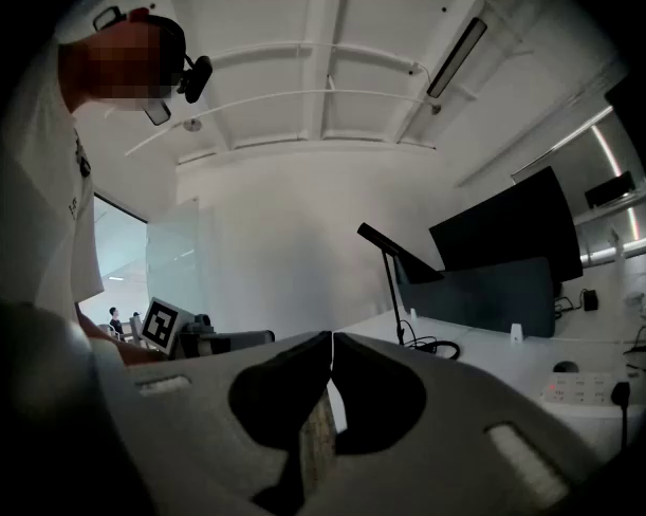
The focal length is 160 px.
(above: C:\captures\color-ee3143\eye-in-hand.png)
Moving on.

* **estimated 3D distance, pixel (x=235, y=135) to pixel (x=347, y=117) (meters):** 1.8
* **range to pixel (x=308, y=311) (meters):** 1.7
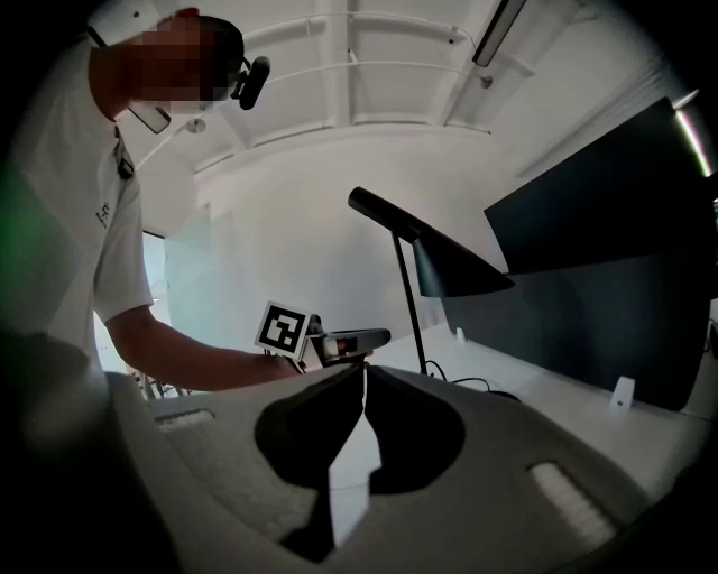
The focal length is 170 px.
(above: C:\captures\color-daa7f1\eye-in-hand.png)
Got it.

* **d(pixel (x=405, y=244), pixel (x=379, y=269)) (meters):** 0.4
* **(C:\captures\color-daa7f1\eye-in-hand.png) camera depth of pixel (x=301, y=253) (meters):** 1.7
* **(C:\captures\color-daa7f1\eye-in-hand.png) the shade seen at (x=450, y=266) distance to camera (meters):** 0.2
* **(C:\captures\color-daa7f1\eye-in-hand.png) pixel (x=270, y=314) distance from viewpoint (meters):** 0.2
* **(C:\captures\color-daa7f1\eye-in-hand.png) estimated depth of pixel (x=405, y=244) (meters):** 1.7
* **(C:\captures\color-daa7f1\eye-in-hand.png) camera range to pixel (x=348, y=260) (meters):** 1.7
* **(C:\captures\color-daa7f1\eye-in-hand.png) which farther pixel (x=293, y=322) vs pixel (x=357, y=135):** pixel (x=357, y=135)
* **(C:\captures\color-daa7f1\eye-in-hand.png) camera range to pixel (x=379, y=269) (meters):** 1.7
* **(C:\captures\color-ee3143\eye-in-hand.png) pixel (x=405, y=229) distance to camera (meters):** 2.1
